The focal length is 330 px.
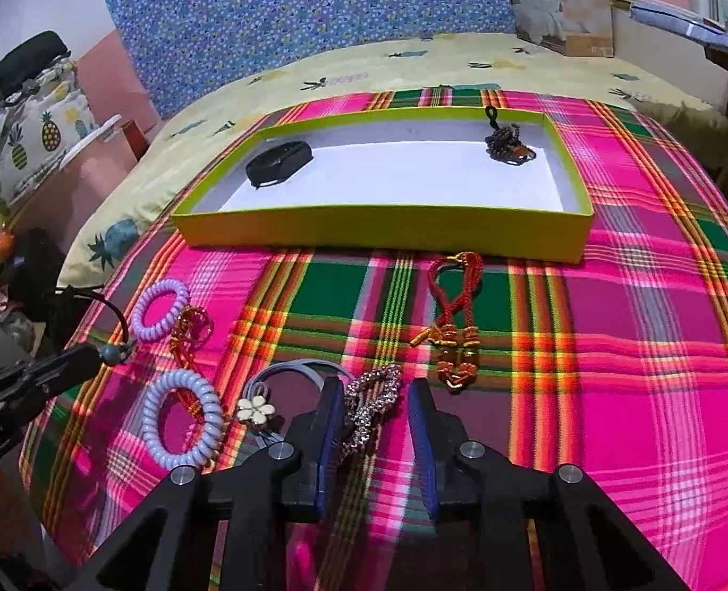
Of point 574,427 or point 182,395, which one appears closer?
point 574,427

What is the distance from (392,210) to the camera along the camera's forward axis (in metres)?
0.158

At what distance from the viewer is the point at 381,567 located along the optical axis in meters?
0.085

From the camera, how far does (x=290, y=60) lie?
3.661 feet

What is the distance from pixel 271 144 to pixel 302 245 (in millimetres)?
177

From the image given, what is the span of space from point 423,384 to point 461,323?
0.145 feet

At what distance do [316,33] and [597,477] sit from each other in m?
1.540

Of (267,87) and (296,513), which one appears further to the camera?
(267,87)

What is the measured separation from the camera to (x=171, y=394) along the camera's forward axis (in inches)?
5.98

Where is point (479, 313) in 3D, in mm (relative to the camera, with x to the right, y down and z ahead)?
(54, 8, 147)

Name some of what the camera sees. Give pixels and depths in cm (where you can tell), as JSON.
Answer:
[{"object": "dark beaded charm", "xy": [509, 146], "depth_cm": 21.3}, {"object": "black band", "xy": [279, 164]}, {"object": "sparkly rhinestone bracelet", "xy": [372, 406]}, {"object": "plaid cloth", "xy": [641, 375], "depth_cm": 10.5}, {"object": "grey bead", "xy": [115, 354], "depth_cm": 14.0}, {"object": "green-rimmed box", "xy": [375, 227], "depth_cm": 17.0}]

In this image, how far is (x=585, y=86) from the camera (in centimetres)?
55.0

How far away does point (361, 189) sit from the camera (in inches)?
9.13

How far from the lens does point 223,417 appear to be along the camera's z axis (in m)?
0.138

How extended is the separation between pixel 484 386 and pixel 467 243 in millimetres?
74

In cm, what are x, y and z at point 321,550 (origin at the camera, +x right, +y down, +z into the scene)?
(-1.7, 9.4, 9.3)

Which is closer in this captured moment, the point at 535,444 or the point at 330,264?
the point at 535,444

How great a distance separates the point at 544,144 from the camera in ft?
0.720
